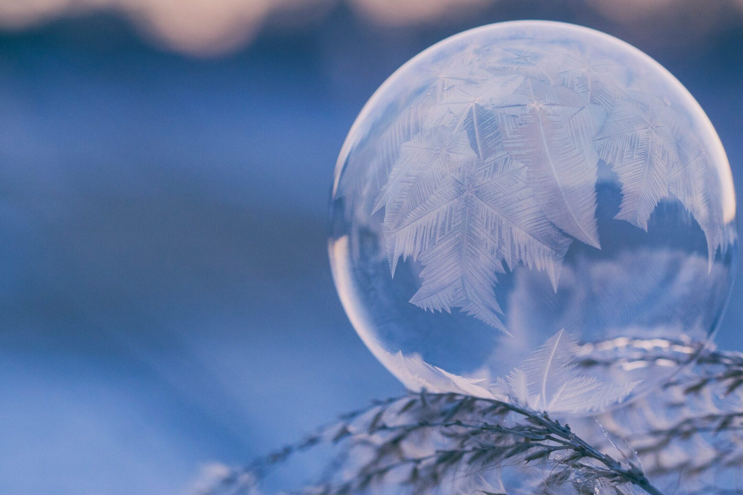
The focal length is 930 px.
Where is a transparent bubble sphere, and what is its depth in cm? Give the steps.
Position in the image: (533, 218)
Endpoints: (333, 193), (734, 246)
Size in pixels = sqrt((734 - 333)^2 + (246 - 193)^2) = 404 px
Actual size ≈ 6.0 cm
Distance = focal length * actual size / size in pixels = 930 * 6.0 / 404 = 13.8 cm
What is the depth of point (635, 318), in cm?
13.6
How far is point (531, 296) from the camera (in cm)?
13.4
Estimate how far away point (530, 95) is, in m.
0.136
